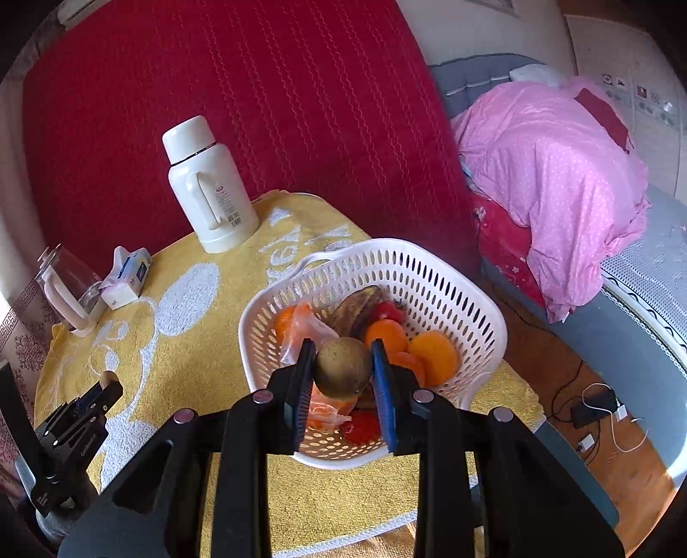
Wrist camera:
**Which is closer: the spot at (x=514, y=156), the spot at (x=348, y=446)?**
the spot at (x=348, y=446)

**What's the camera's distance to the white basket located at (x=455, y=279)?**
about 0.187 meters

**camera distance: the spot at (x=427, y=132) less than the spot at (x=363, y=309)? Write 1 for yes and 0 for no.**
0

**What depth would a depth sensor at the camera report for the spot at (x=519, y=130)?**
about 0.718 meters

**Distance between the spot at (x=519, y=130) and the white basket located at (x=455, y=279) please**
about 0.993 meters

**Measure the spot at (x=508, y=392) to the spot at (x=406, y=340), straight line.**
about 0.101 meters

